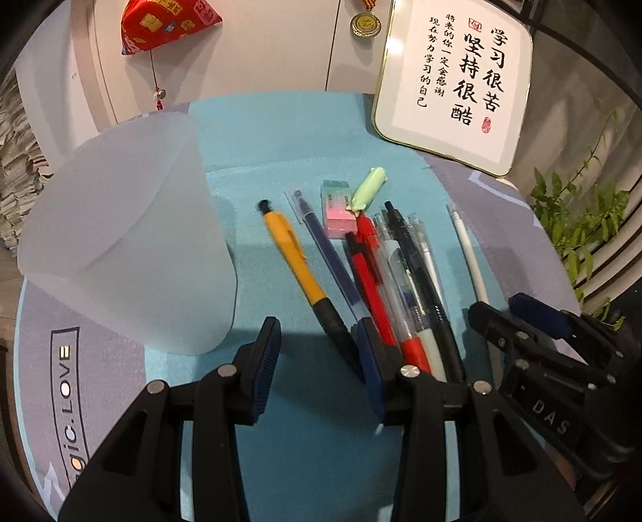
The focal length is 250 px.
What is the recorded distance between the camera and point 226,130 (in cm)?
21.7

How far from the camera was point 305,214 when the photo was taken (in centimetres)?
16.8

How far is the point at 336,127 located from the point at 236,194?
5.43 inches

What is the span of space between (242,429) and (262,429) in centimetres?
1.0

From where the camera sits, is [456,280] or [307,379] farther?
[456,280]

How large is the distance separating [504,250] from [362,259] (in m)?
0.148

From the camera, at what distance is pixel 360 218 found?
161mm

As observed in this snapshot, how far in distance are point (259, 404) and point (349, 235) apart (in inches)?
4.31

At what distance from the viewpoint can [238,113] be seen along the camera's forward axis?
0.239 meters

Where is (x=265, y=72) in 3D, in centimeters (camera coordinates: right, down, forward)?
(-12.1, -40.2, 39.8)

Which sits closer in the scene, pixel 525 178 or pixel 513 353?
pixel 513 353

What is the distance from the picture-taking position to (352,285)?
0.141m

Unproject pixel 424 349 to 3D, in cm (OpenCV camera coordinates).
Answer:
(5.5, 4.7, 11.9)

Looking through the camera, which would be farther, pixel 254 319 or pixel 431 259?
pixel 431 259

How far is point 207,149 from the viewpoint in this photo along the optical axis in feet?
0.650

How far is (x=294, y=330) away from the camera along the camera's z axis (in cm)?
12.8

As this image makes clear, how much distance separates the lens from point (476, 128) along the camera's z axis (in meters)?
0.211

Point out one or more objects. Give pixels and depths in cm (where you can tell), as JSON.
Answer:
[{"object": "red pen", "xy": [370, 280], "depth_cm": 13.7}, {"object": "blue pen", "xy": [328, 249], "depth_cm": 15.2}, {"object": "red ornament", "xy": [168, 25]}, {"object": "teal mat", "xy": [289, 132], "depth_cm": 22.2}, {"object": "frosted plastic cup", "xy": [132, 249], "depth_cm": 4.3}, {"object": "pink-green eraser", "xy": [339, 208], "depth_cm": 16.2}]
